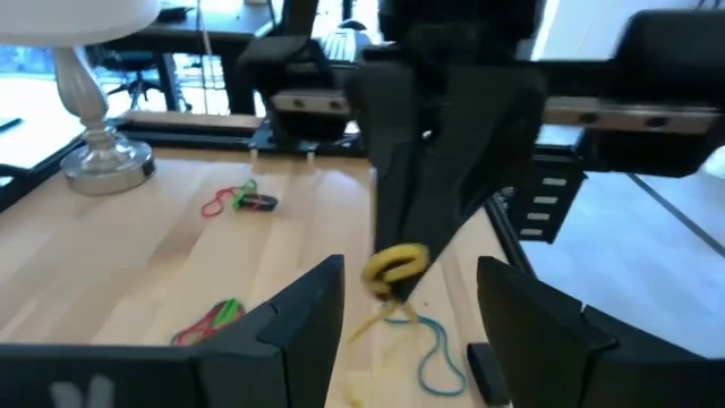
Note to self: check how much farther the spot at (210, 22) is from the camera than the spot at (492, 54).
81.5 centimetres.
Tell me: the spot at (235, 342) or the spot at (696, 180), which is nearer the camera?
The spot at (235, 342).
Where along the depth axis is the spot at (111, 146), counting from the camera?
58.0 centimetres.
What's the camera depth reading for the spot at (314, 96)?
17.1 centimetres.
